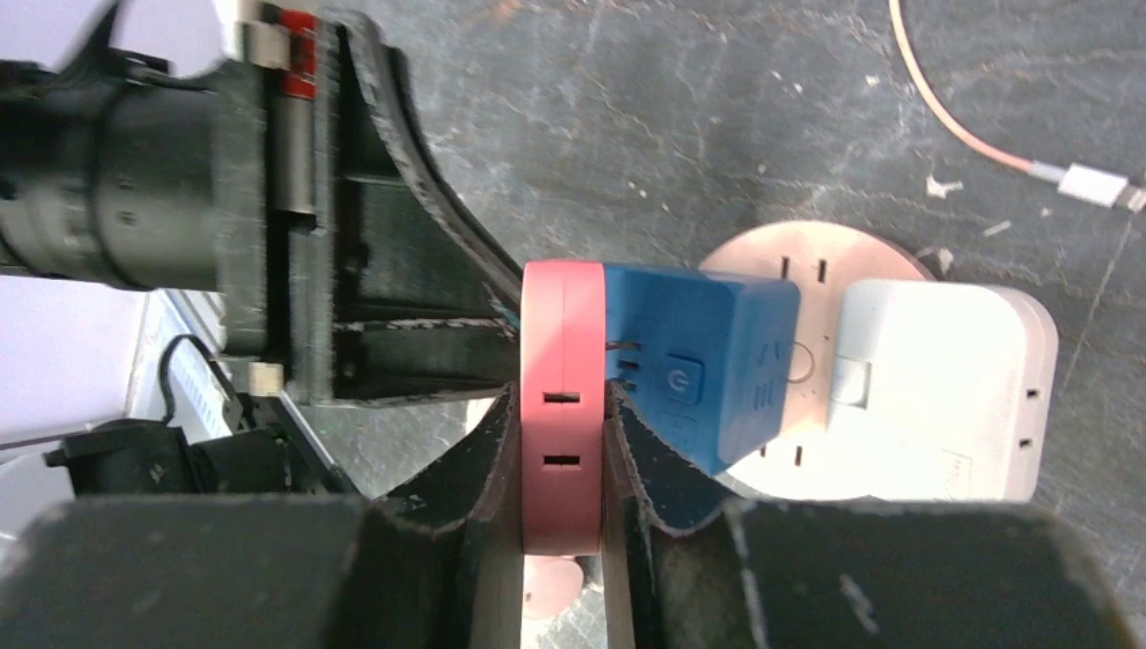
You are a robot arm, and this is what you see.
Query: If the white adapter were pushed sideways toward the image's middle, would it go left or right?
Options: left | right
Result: left
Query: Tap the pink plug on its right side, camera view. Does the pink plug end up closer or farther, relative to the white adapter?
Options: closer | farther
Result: farther
